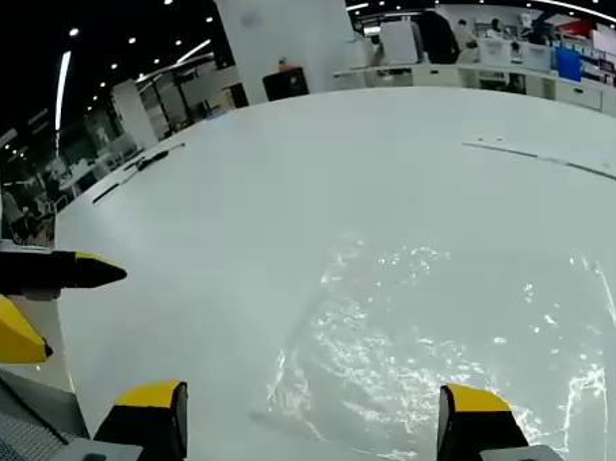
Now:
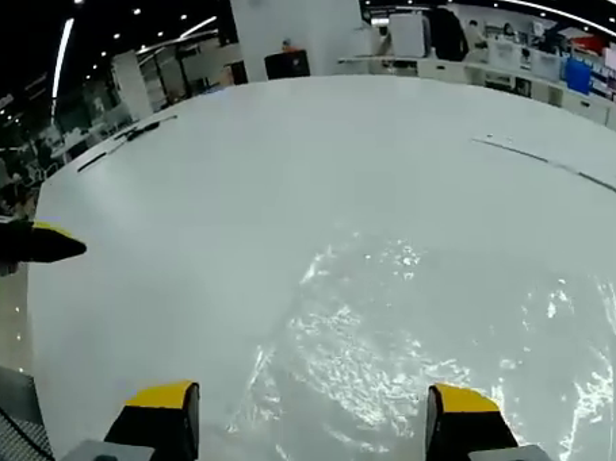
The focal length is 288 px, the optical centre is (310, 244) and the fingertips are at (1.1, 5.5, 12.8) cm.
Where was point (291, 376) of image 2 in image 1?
[315, 366]
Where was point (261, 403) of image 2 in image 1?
[292, 389]
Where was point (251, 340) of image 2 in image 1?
[271, 343]
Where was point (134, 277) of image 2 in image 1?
[161, 297]
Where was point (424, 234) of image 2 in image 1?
[425, 237]
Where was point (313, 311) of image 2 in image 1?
[329, 312]
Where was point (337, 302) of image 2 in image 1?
[350, 302]
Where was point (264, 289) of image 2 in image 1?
[283, 297]
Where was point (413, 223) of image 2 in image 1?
[414, 228]
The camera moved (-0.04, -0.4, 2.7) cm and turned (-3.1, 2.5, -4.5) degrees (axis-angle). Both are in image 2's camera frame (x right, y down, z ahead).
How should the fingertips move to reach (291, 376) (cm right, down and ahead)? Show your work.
In image 1: (315, 366)
Lens distortion: small
Without the rotation = (315, 366) rotated by (3.1, -2.5, 4.5) degrees = (294, 348)
Disparity in y = 348 - 376 = -28 px
Pixels from centre = 348 - 244 = 104 px
Depth = (focal length * move down - pixels from centre * move ahead) / disparity = (288 * (-0.4) - 104 * 2.7) / (-28) = (-115.2 - 280.8) / (-28) = -396 / (-28) = 14.1 cm
Right of the camera ≈ -1.0 cm
Down from the camera ≈ 7.0 cm
Offset = (right, down, depth) - fingertips = (-1.0, 7.0, 14.1) - (1.1, 5.5, 12.8) = (-2.1, 1.5, 1.3) cm
Is that point where the fingertips would close? maybe
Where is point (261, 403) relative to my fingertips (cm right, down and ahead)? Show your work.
In image 1: (292, 389)
Lens distortion: too large to triangulate
Depth ≈ 13.6 cm
Right of the camera ≈ -2.6 cm
Down from the camera ≈ 8.5 cm
Offset = (right, down, depth) - fingertips = (-2.6, 8.5, 13.6) - (1.1, 5.5, 12.8) = (-3.7, 3.0, 0.8) cm
Is that point where the fingertips would close? no
